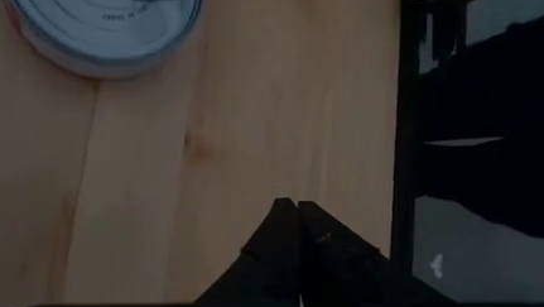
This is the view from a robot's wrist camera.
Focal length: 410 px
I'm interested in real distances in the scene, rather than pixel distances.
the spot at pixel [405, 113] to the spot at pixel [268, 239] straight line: 24.1cm
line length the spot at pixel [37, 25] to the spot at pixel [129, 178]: 7.9cm
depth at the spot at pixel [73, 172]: 18.7cm
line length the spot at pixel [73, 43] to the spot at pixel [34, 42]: 2.1cm
